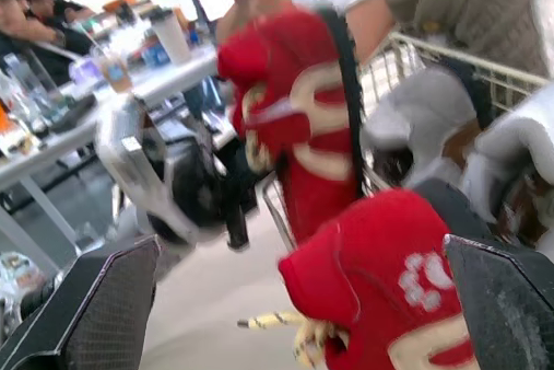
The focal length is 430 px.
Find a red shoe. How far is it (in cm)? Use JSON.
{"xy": [290, 64], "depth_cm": 21.2}
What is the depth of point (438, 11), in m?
0.239
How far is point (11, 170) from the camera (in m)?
1.169
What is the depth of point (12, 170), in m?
1.170
